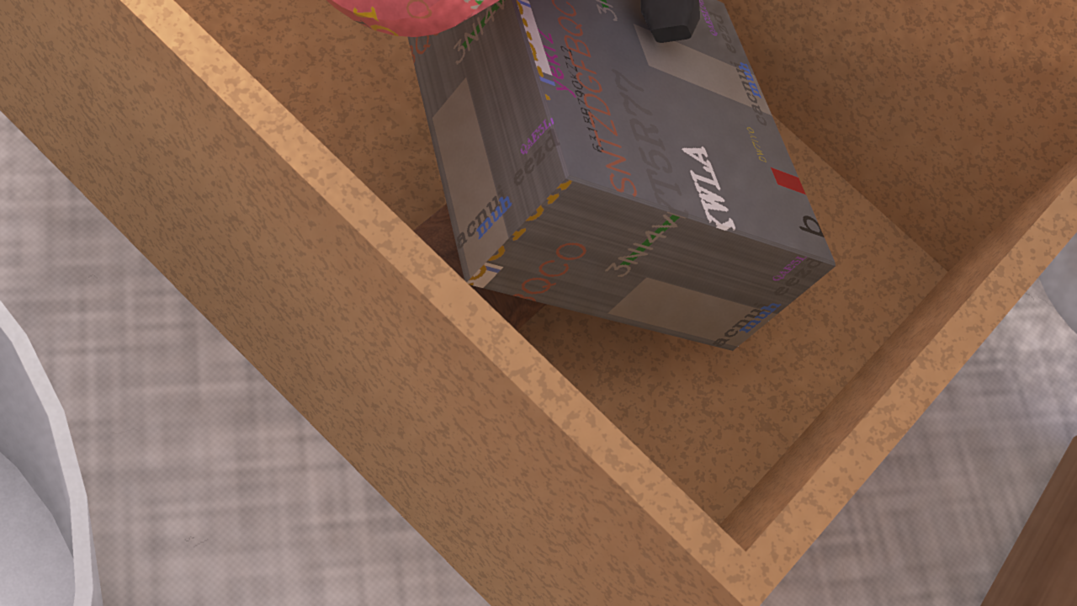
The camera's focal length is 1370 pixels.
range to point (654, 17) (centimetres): 37.9
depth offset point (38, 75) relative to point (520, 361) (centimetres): 8.5
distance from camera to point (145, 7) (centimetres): 29.4
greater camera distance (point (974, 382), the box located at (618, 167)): point (974, 382)
